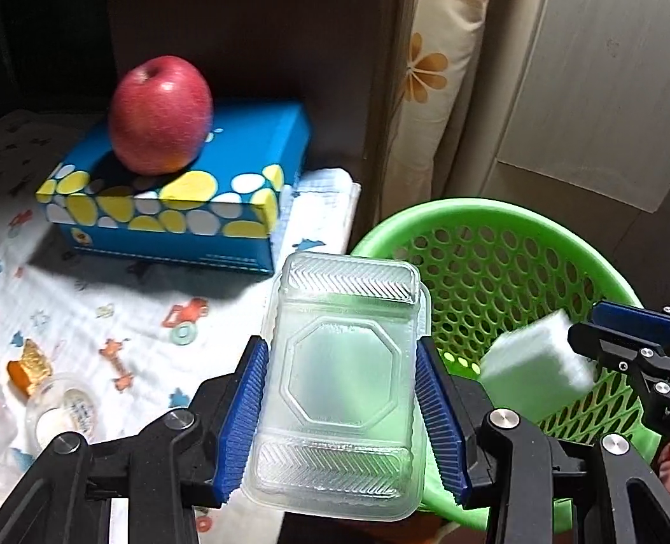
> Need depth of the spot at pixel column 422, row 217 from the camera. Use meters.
Depth: 0.307 meters.
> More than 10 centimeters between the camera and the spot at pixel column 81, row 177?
yes
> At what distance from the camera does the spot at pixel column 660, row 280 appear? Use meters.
Looks like 0.722 meters.
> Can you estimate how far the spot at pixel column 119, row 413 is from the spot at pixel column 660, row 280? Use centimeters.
Close to 107.6 centimeters.
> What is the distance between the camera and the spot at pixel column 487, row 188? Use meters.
That's 0.650 meters.
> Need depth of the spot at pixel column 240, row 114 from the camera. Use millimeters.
Somewhere near 329 millimeters.
